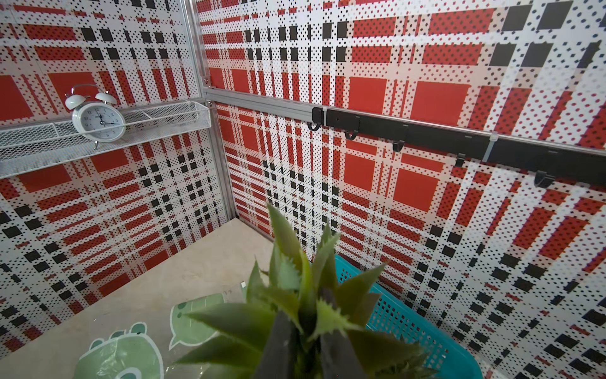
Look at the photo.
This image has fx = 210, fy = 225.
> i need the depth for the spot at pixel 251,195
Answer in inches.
31.2
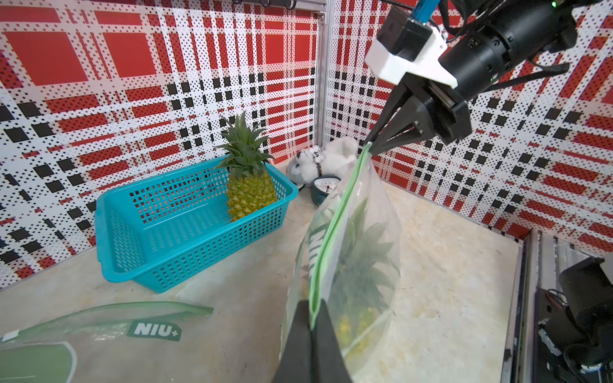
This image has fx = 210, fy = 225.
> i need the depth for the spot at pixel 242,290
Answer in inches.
16.3
